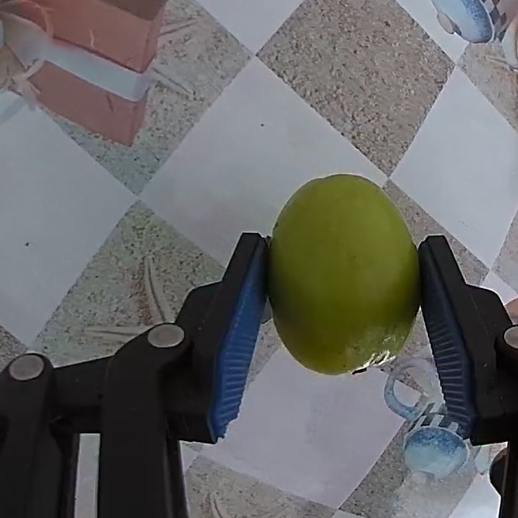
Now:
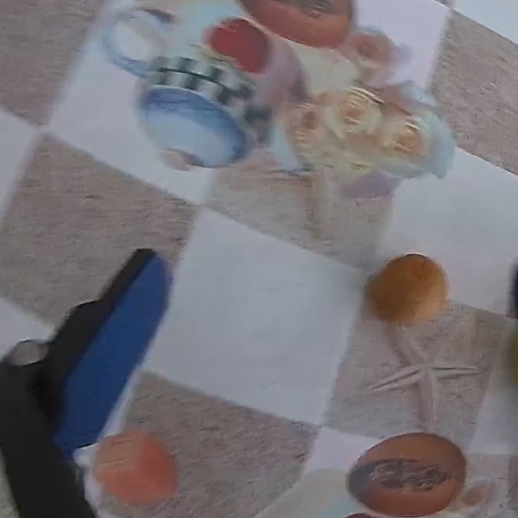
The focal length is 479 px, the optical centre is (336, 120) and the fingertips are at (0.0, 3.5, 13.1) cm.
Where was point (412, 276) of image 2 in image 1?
out of view
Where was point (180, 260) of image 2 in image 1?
[436, 98]
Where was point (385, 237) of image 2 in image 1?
out of view
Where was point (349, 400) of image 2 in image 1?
[511, 253]
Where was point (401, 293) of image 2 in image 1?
out of view
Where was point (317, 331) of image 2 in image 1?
[505, 190]
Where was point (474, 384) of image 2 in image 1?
out of view
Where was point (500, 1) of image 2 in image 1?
out of view
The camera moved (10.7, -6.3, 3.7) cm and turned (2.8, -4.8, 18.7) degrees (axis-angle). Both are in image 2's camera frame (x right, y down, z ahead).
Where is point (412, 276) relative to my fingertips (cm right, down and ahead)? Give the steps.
In image 1: out of view, so can't triangulate
Estimated depth ≈ 15.4 cm
Right of the camera ≈ 2.6 cm
Down from the camera ≈ 5.2 cm
Offset = (right, down, depth) - fingertips = (2.6, 5.2, 15.4) - (0.0, 3.5, 13.1) = (2.6, 1.7, 2.3) cm
If I closed now, would that point be between the fingertips? no
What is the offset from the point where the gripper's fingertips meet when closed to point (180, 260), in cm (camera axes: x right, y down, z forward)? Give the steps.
In image 1: (436, 98)
Lens distortion: large, but it has little effect on this depth
With the camera's turn undone = (436, 98) rotated by (-2.8, 4.8, -18.7) degrees = (469, 83)
Parallax in x = 469 - 180 = 289 px
Pixels from centre = 469 - 336 = 133 px
Depth = (focal length * move right - pixels from centre * move ahead) / parallax = (479 * 10.7 - 133 * 3.7) / 289 = (5125.3 - 492.1) / 289 = 4633.2 / 289 = 16.0 cm
Right of the camera ≈ -5.6 cm
Down from the camera ≈ 5.0 cm
Offset = (right, down, depth) - fingertips = (-5.6, 5.0, 16.0) - (0.0, 3.5, 13.1) = (-5.6, 1.5, 2.9) cm
If I closed now, would that point be between the fingertips? no
